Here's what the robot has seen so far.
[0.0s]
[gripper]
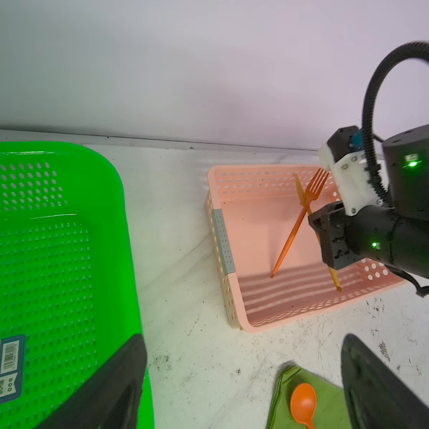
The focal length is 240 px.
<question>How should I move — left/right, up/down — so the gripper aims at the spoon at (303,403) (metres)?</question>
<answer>0.077 right, then 0.260 down</answer>
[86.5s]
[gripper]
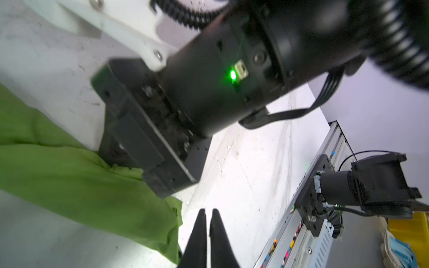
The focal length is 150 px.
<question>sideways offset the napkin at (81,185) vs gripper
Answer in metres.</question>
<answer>0.106 left</answer>
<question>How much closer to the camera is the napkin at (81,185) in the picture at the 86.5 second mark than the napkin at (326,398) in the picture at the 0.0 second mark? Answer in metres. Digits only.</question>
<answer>0.210</answer>
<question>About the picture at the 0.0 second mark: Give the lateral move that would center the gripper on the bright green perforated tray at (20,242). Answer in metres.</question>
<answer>0.271 left</answer>
